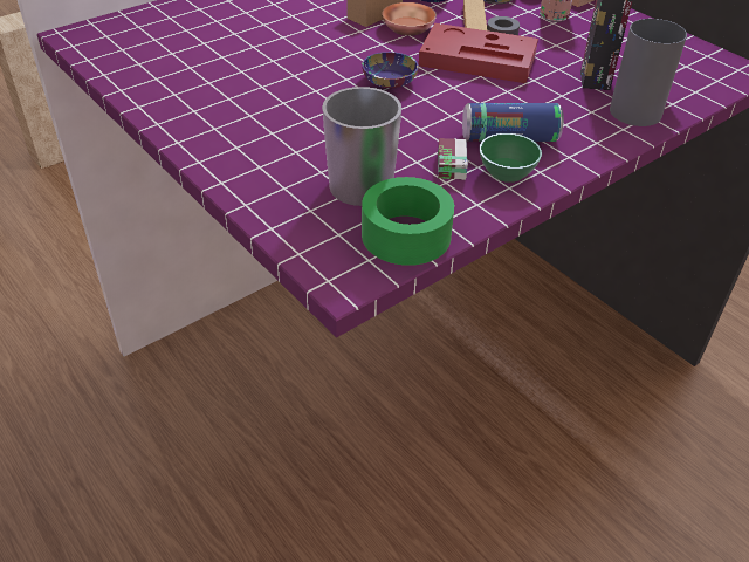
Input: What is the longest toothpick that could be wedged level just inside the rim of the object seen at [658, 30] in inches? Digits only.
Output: 3
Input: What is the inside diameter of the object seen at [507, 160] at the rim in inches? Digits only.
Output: 3
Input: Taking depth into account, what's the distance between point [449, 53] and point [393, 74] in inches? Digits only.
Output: 4
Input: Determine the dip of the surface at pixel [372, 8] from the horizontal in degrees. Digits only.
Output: 90
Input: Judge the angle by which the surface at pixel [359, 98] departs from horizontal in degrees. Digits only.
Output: 88
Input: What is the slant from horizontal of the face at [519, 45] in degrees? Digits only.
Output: 0
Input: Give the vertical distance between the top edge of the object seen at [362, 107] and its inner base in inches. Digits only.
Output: 5
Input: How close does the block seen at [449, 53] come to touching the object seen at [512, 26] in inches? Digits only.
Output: 1
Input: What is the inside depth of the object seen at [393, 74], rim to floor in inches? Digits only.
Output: 1
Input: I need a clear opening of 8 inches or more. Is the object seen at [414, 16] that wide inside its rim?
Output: No
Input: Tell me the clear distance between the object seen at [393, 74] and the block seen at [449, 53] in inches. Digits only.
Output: 1
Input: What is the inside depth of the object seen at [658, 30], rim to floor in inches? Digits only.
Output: 5
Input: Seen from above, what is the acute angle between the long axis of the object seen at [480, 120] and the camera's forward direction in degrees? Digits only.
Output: 87
